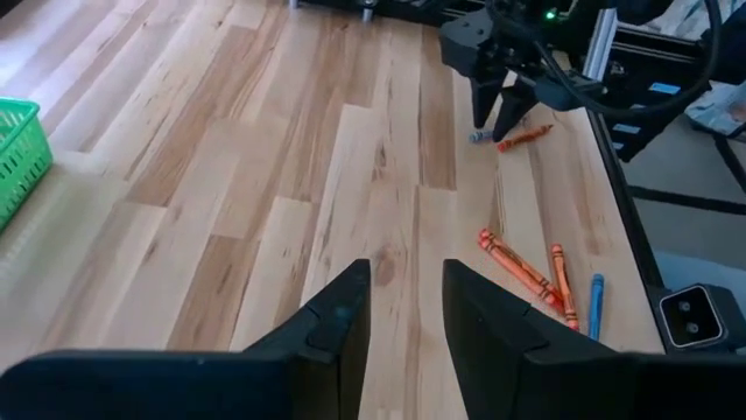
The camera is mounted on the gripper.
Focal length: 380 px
Which vertical line of a 3x3 composition grid lies closer to the orange crayon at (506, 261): right or left?

right

Is the gripper's horizontal pixel coordinate smaller or larger than the orange crayon's, when x is measured from the left edge of the camera image?

smaller

